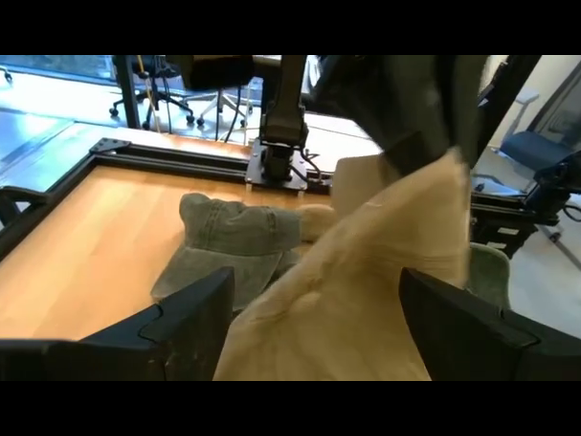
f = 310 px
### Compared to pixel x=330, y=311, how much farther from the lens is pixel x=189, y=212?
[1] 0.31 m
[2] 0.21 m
1

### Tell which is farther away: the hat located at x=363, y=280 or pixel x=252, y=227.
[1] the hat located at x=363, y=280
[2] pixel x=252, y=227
2

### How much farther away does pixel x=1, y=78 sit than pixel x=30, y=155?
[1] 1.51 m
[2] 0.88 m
2

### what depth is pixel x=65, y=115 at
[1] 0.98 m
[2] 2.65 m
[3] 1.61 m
2

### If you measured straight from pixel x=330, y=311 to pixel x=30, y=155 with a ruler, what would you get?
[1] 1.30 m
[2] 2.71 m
2

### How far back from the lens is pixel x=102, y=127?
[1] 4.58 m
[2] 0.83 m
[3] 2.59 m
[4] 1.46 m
3

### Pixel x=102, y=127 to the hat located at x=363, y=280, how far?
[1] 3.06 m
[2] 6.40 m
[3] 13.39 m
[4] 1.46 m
1

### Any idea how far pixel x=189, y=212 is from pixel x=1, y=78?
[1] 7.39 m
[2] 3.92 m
2

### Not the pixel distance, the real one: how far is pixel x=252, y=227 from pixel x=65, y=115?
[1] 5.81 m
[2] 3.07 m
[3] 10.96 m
2

